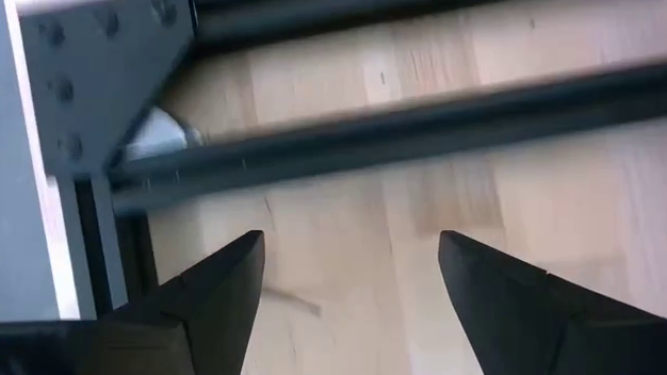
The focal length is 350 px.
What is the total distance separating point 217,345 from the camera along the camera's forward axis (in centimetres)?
6.9

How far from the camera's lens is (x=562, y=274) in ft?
0.443

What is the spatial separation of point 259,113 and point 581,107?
0.375 ft

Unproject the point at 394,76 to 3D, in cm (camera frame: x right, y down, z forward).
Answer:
(2.4, -4.3, 13.6)

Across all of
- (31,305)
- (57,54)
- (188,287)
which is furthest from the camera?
(31,305)

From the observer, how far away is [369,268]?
138mm

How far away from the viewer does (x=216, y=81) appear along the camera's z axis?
13.8cm

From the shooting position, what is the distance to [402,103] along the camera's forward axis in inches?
5.35

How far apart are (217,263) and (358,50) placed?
0.321 feet

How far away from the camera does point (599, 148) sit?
0.438 feet

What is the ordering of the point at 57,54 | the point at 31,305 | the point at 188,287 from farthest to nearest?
the point at 31,305, the point at 57,54, the point at 188,287

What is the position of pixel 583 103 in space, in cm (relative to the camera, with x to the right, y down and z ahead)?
(8.4, -2.8, 11.6)

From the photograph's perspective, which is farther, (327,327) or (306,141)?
(327,327)

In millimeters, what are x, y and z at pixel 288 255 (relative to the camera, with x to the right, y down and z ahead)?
(-18, 27, 139)

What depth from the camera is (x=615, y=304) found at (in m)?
0.064

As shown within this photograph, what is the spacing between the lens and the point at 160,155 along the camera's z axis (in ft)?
0.393

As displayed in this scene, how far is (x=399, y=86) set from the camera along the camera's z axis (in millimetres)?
136

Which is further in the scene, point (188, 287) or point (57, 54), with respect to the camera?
point (57, 54)

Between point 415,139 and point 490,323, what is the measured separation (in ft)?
0.199

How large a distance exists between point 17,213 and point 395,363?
169 millimetres

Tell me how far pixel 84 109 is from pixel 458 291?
13.4 cm

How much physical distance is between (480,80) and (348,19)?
0.182 feet

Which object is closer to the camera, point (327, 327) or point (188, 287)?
point (188, 287)
